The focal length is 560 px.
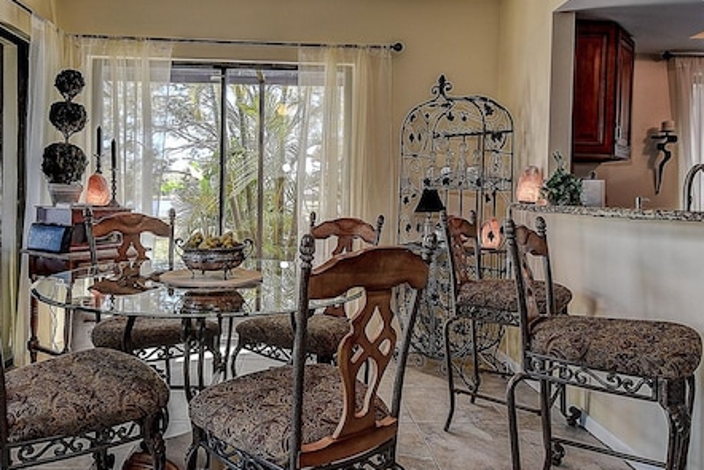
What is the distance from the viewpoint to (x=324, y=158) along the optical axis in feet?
12.9

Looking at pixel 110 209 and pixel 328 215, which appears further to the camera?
pixel 328 215

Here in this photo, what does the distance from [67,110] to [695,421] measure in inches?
139

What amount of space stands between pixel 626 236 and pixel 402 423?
138 cm

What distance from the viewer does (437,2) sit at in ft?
13.3

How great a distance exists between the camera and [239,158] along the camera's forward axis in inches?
163

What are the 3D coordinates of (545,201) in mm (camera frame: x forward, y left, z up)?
(3263, -1098, 198)

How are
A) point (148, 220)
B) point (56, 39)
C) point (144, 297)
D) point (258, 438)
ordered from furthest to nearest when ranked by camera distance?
point (56, 39) → point (148, 220) → point (144, 297) → point (258, 438)

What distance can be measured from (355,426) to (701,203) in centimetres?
380

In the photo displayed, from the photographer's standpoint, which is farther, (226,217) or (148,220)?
(226,217)

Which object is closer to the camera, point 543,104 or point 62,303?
point 62,303

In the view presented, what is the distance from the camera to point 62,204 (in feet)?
10.7

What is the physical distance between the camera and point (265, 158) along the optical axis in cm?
414

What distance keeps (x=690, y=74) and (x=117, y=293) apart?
429 cm

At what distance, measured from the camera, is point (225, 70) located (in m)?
4.07

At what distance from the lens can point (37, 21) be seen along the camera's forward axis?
3335 millimetres

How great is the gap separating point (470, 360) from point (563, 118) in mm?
1728

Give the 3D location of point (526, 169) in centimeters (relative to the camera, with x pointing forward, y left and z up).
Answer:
(350, -107, 41)

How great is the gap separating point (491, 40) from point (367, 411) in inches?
133

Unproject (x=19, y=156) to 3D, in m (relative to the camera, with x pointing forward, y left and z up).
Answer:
(3.41, 2.10, 0.49)

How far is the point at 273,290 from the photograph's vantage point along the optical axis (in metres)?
2.17

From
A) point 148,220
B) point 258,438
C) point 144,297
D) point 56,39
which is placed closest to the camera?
point 258,438

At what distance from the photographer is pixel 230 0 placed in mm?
3898
